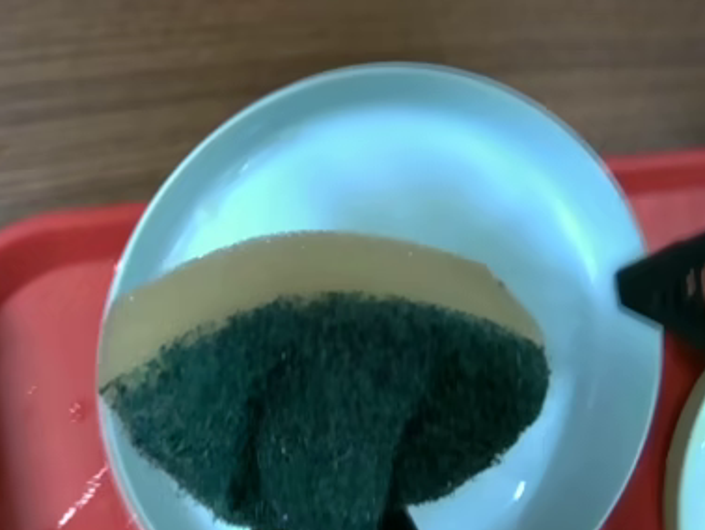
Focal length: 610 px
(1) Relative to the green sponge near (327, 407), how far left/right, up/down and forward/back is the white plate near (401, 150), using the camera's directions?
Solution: Right by 2.3 centimeters, up by 6.3 centimeters, forward by 13.5 centimeters.
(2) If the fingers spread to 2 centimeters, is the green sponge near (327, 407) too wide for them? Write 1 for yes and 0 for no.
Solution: 1
